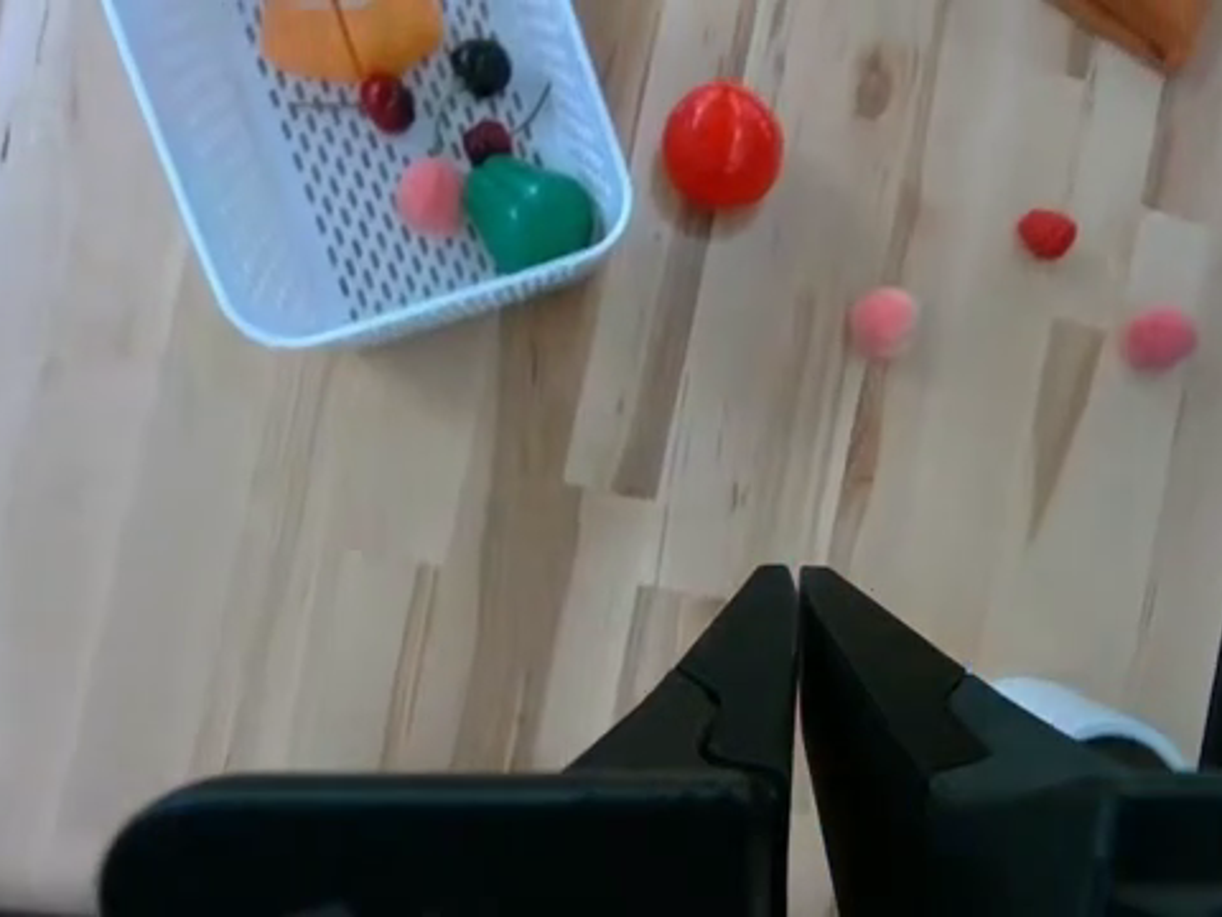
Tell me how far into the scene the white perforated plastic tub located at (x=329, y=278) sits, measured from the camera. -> approx. 14.2 inches
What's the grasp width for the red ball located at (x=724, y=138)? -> approx. 2.1 inches
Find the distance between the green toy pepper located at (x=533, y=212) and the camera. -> approx. 13.4 inches
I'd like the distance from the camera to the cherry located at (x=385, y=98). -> approx. 13.8 inches
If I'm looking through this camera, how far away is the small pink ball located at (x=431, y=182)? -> approx. 13.5 inches
